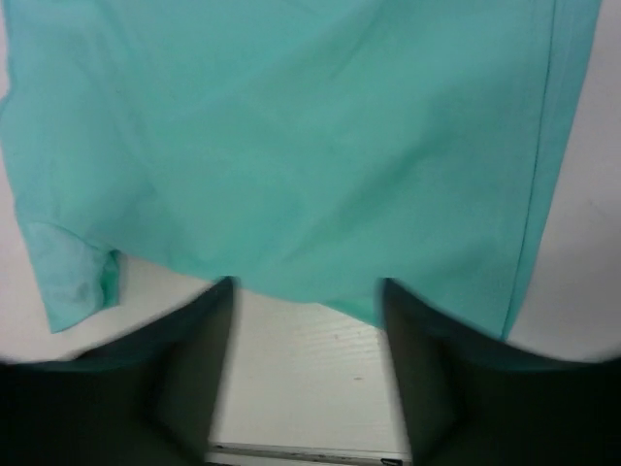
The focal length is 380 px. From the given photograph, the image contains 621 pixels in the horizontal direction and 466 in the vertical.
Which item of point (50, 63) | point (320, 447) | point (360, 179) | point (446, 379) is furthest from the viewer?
point (50, 63)

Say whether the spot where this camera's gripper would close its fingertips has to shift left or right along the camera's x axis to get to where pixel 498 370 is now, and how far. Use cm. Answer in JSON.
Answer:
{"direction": "right", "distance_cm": 3.0}

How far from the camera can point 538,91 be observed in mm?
207

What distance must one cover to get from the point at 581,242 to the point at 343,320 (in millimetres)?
157

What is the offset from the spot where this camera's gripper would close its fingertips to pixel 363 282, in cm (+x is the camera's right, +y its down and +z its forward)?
(4.2, 1.6, 11.9)

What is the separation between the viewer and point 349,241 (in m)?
0.269

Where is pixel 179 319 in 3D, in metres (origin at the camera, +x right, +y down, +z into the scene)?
(-0.033, 0.022, 0.097)

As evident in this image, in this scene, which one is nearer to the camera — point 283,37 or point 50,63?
point 283,37

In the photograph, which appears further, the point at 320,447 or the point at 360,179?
the point at 320,447

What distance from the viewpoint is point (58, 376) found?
1.75 inches

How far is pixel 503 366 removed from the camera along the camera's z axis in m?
0.061

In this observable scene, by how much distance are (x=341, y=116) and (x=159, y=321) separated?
0.203 metres

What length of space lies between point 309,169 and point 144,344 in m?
0.210

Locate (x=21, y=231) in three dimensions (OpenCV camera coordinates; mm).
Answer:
(-351, -2, 459)

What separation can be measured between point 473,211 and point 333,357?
5.77 inches

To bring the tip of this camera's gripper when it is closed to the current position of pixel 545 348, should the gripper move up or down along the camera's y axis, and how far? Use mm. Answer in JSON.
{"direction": "down", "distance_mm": 49}

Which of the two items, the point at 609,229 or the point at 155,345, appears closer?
the point at 155,345

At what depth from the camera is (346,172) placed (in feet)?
0.863

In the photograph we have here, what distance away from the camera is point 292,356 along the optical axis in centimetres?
30.4

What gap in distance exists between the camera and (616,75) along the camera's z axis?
7.55 inches

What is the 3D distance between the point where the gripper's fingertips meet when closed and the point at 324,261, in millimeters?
131

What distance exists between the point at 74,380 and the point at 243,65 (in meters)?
0.286

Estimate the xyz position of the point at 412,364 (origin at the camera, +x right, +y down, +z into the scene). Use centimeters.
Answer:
(2.5, 3.2, 9.2)

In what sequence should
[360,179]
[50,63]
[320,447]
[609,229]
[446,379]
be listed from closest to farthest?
1. [446,379]
2. [609,229]
3. [360,179]
4. [320,447]
5. [50,63]

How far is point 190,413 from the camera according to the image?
0.090 meters

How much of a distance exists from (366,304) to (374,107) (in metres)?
0.135

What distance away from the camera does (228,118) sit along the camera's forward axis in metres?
0.302
